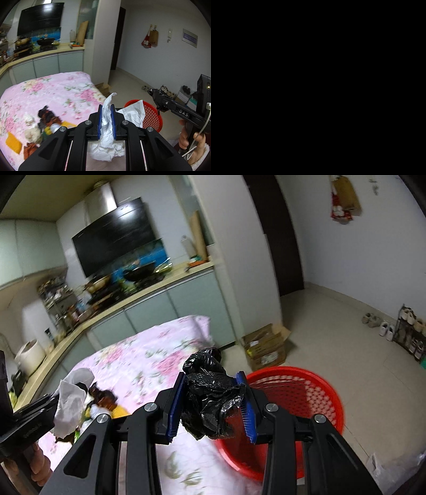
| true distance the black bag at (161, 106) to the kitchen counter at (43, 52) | 116.3 centimeters |
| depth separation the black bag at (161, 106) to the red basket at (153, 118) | 19.5 centimeters |
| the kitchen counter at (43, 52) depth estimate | 71.9 centimeters |
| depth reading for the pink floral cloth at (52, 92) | 32.6 centimeters |
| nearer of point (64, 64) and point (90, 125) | Point (90, 125) |
